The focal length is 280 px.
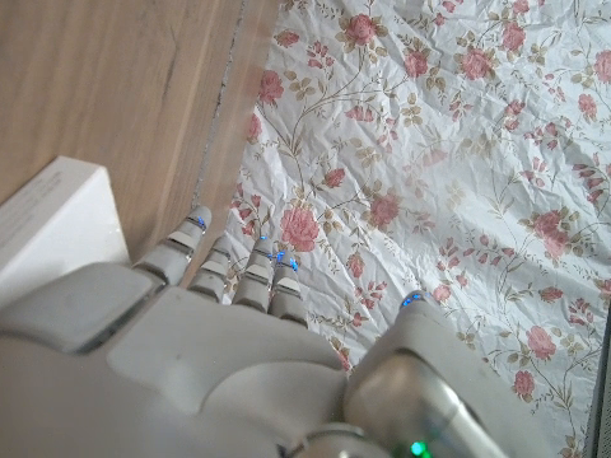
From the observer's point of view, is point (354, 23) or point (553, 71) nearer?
point (354, 23)

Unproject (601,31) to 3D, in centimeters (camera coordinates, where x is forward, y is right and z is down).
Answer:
(66.5, 61.3, -38.1)

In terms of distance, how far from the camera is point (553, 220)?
63.7 cm

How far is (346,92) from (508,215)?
1.331ft

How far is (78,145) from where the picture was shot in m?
0.100

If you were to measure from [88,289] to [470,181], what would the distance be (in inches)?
26.62

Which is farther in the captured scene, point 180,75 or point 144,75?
point 180,75

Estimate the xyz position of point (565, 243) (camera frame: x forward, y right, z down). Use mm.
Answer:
(643, 538, 30)

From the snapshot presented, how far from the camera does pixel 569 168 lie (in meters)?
0.633

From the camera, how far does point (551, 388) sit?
61.7cm

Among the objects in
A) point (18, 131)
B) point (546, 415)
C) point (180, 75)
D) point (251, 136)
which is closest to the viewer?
point (18, 131)

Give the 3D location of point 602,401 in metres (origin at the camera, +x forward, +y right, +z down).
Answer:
(1.173, 1.126, 0.612)

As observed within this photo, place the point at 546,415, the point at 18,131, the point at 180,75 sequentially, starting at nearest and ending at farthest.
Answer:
the point at 18,131 < the point at 180,75 < the point at 546,415

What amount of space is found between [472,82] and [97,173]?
69.8cm

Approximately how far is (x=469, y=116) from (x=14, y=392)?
71.9 centimetres

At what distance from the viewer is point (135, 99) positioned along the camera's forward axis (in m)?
0.132

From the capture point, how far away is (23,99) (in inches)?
2.95

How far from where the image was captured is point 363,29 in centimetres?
58.1

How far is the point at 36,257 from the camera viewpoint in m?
0.072

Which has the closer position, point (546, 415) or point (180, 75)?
point (180, 75)

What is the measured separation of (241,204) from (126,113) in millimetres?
411

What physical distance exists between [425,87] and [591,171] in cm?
37.4

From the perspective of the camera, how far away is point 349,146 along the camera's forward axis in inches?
22.53
